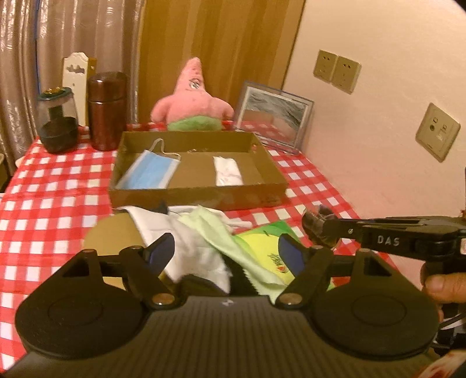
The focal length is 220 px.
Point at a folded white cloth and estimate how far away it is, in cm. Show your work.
Location: (227, 171)
Edge pixels: (215, 171), (239, 170)
Span in pixels = sqrt((239 - 215)**2 + (171 - 170)**2) = 24 px
Physical span ~ 5.3 cm
Distance = focal length * physical span / span in pixels = 220 * 5.3 / 24 = 48.6 cm
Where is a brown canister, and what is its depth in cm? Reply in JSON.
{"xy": [106, 110], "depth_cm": 45.0}
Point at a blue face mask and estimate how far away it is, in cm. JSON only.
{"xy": [151, 171], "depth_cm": 46.6}
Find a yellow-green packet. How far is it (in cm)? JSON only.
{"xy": [262, 247], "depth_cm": 27.0}
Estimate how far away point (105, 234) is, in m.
0.187
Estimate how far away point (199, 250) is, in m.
0.225
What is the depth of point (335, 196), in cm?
52.5
